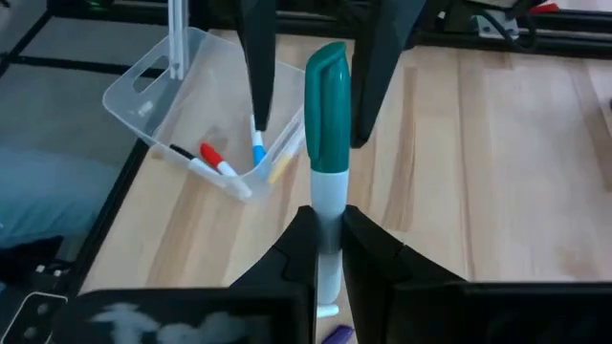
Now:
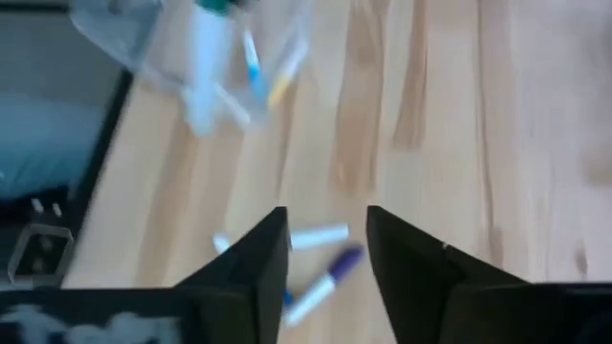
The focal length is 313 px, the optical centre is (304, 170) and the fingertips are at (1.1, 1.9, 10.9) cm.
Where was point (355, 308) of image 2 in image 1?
out of view
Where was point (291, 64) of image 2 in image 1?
[292, 147]
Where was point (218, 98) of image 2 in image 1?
[223, 174]
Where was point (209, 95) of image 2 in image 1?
[215, 168]
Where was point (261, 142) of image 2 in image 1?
[260, 215]
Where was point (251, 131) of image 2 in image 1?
[250, 203]
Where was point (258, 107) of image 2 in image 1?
[259, 182]
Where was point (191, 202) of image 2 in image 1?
[189, 268]
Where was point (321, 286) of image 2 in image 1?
out of view
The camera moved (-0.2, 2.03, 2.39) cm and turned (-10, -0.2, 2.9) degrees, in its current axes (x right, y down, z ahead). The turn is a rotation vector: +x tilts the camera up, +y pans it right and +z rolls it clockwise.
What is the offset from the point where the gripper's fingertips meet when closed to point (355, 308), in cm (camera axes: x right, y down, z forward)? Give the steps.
In image 1: out of view, so can't triangulate
Estimated depth ~ 25.7 cm
Right of the camera = (x - centre x) * depth / focal length = (355 - 304) * 25.7 / 313 = 4.2 cm
Down from the camera = (y - centre y) * depth / focal length = (308 - 170) * 25.7 / 313 = 11.3 cm
From the fingertips = (right, down, depth) - fingertips = (4.2, 11.3, 25.7) - (1.1, 1.9, 10.9) = (3.1, 9.4, 14.8) cm
Would the fingertips close on that exact spot? no
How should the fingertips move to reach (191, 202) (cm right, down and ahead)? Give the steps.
In image 1: (189, 268)
Lens distortion: small, but the point shifts too little to triangulate reliably
Estimated depth ~ 29.8 cm
Right of the camera = (x - centre x) * depth / focal length = (191 - 304) * 29.8 / 313 = -10.8 cm
Down from the camera = (y - centre y) * depth / focal length = (202 - 170) * 29.8 / 313 = 3.0 cm
From the fingertips = (right, down, depth) - fingertips = (-10.8, 3.0, 29.8) - (1.1, 1.9, 10.9) = (-11.9, 1.1, 18.9) cm
Would the fingertips close on that exact spot? no
